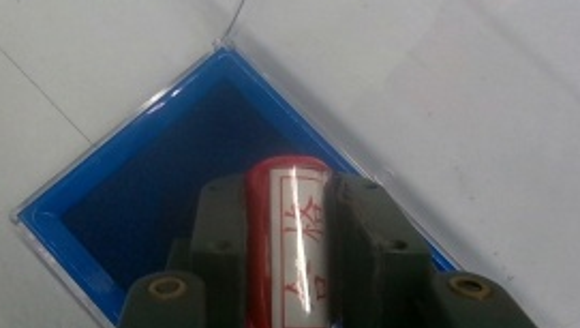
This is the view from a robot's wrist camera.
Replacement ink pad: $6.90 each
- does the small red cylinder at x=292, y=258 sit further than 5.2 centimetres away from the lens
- Yes.
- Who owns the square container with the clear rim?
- Can't tell from the photo
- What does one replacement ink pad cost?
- $6.90
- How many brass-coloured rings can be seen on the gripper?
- Two
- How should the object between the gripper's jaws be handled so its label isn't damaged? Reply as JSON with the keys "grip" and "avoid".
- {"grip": "hold it gently but firmly by the sides", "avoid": "rubbing or scraping the label"}
